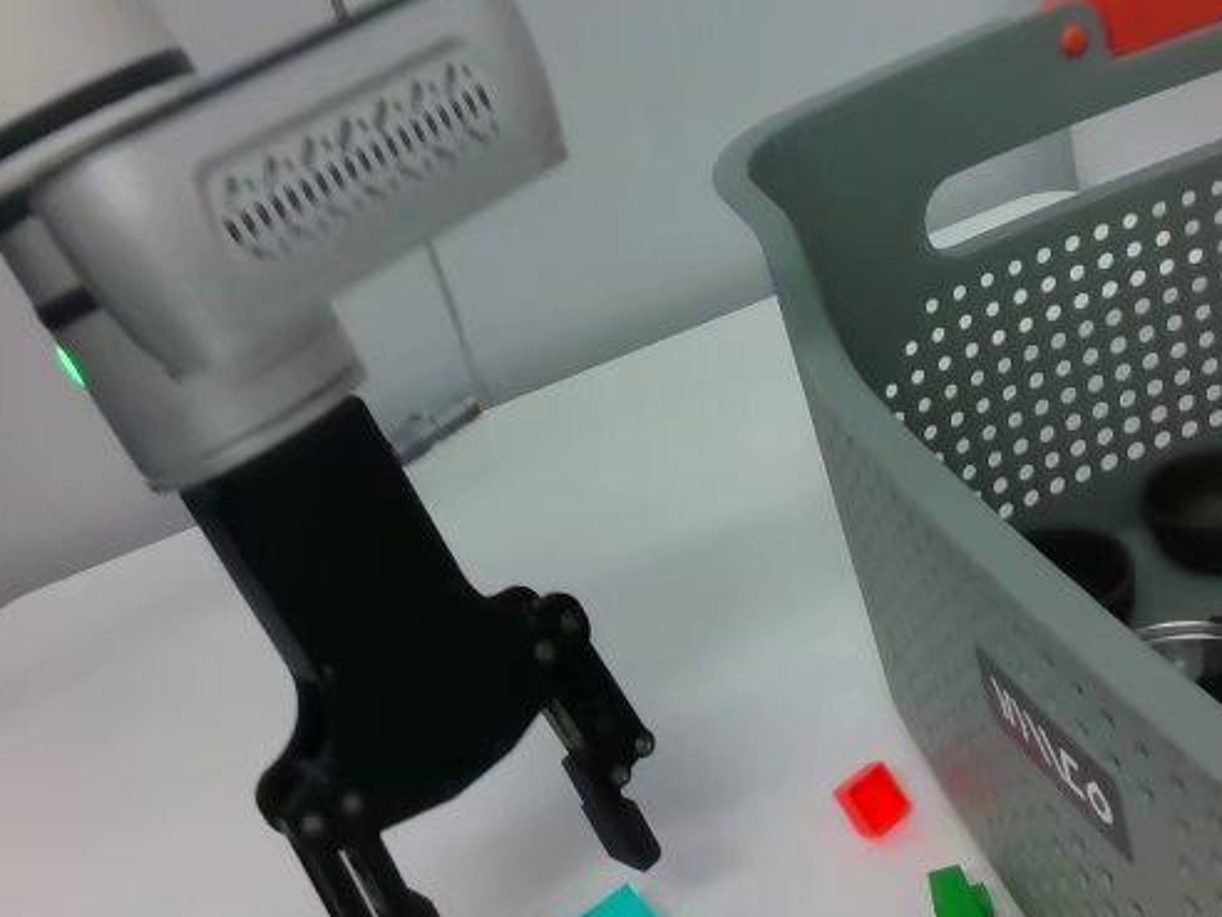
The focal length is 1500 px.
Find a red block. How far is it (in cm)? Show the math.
Position in the image: (870, 796)
Endpoints: (850, 816), (900, 783)
Span in the image = sqrt((900 - 850)^2 + (816 - 783)^2) = 60 px
Actual span ≈ 1.9 cm
Distance = focal length * actual span / span in the image = 1500 * 1.9 / 60 = 47.5 cm
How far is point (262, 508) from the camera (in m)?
0.331
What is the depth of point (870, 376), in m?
0.465
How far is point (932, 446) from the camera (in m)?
0.485
